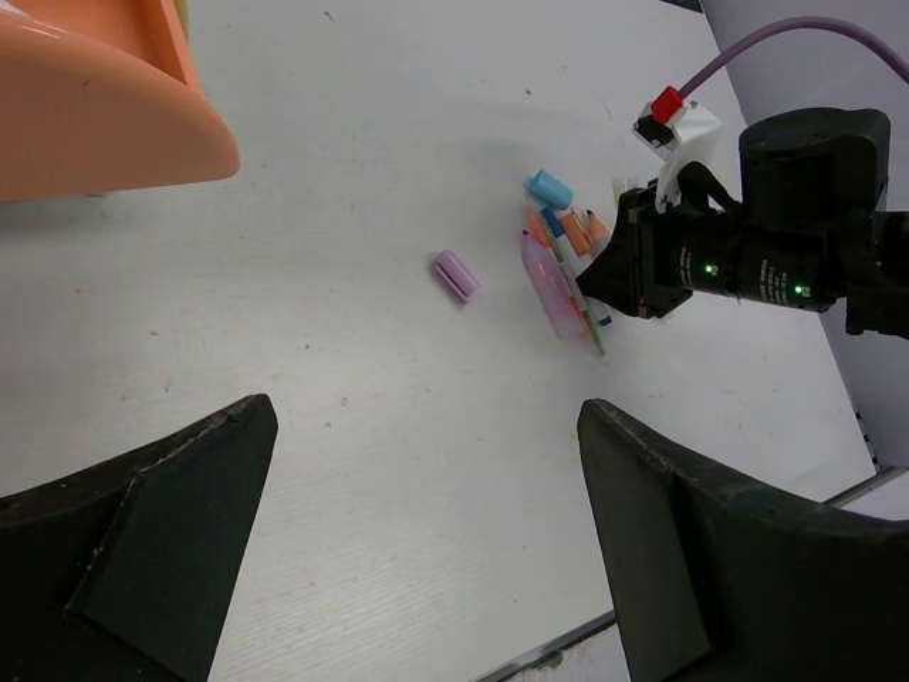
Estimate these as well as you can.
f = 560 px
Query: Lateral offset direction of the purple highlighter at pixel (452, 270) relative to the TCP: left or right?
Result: Right
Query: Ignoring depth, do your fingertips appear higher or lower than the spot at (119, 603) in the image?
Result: Higher
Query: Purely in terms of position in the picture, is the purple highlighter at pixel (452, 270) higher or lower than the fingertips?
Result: Higher
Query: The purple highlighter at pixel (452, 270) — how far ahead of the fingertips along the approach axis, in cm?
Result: 24.0 cm
